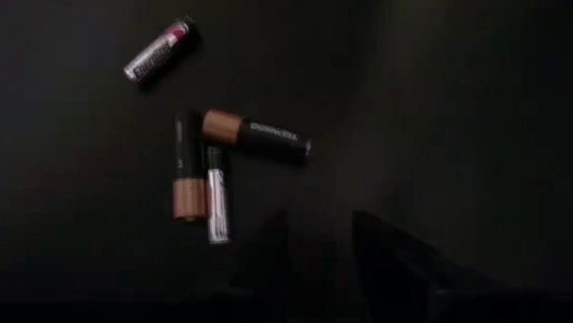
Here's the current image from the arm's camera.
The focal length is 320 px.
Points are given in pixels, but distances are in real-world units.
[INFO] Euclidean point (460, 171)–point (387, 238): 3.6in
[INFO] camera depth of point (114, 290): 5.4in
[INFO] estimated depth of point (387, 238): 3.2in
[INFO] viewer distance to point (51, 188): 6.0in
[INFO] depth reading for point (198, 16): 6.9in
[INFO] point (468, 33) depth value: 6.6in
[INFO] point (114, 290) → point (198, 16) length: 5.7in
